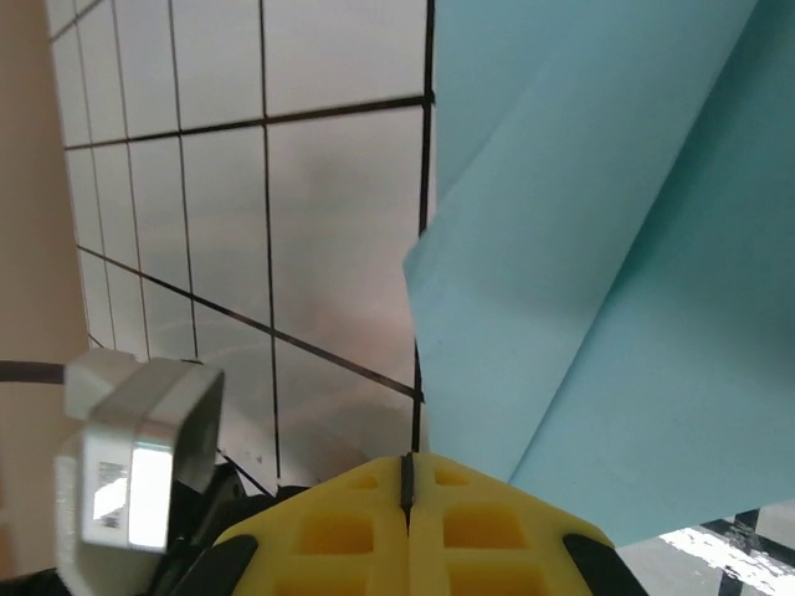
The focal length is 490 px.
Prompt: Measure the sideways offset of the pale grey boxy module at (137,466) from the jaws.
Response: 2.8 in left.

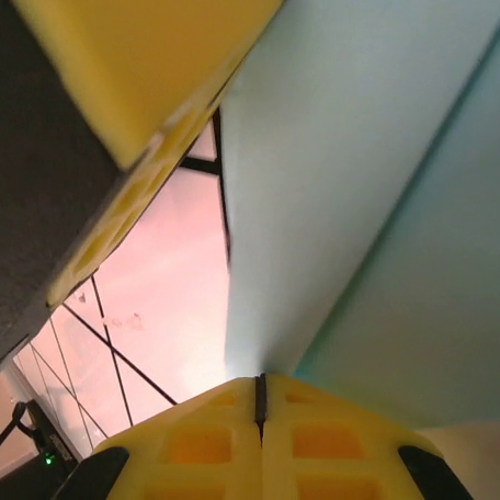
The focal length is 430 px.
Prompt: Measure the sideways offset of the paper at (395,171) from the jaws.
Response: 0.8 in right.

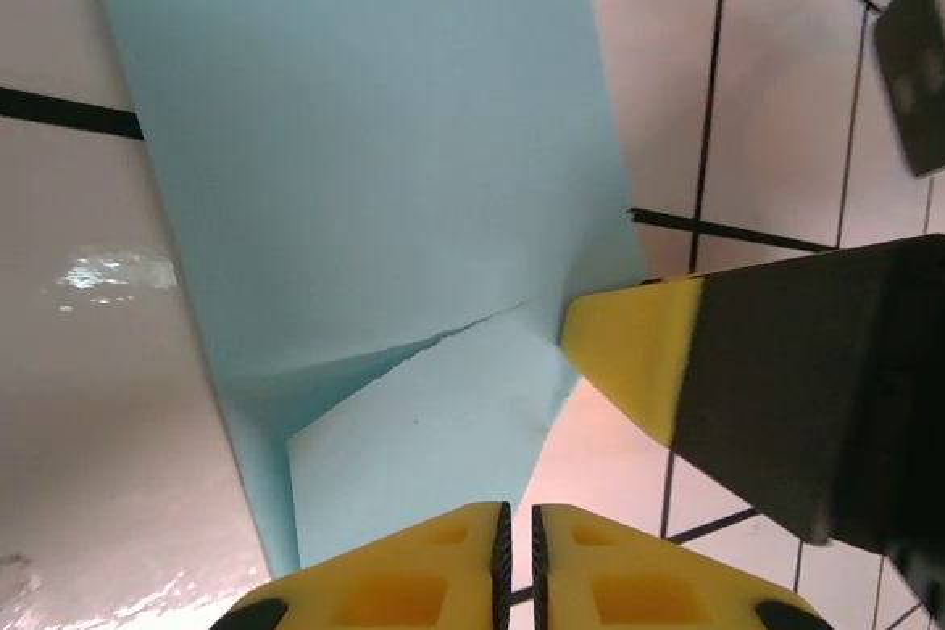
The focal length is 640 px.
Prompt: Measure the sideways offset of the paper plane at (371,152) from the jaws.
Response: 1.1 in left.

